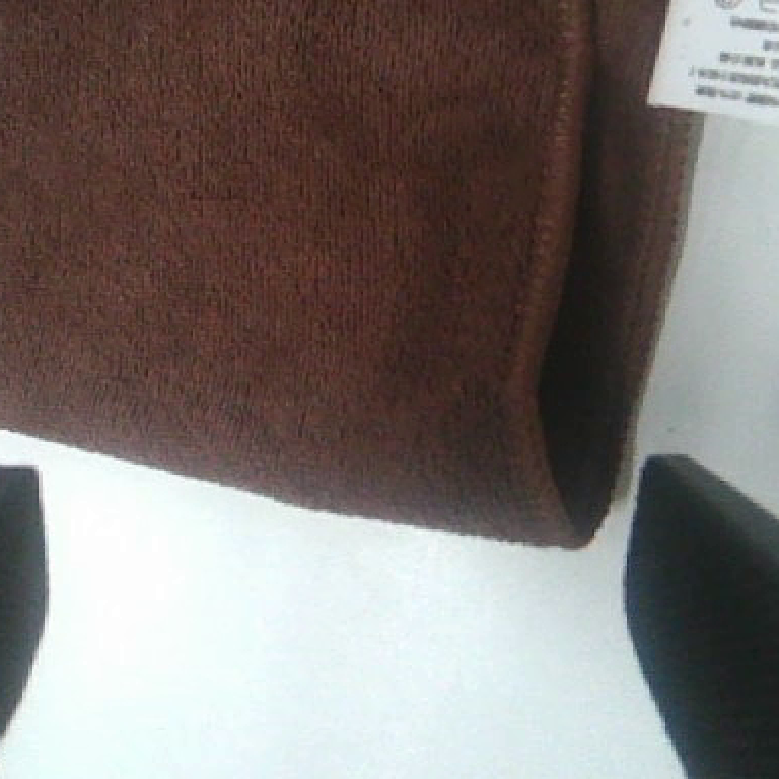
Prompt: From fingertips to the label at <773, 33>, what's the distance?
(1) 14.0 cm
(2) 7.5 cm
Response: 2

